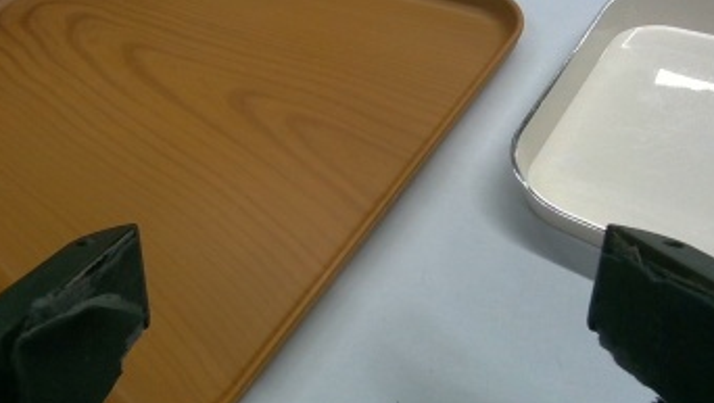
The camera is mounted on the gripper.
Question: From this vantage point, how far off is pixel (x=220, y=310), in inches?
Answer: 6.5

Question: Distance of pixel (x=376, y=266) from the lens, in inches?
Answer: 6.8

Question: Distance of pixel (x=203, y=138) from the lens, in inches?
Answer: 8.7

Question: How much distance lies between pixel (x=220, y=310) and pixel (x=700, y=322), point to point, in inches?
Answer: 5.6

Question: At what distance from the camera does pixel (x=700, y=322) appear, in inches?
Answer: 2.8

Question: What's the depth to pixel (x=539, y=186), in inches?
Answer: 7.3

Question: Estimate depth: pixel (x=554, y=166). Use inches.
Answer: 7.5

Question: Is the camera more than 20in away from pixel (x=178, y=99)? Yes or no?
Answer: No.

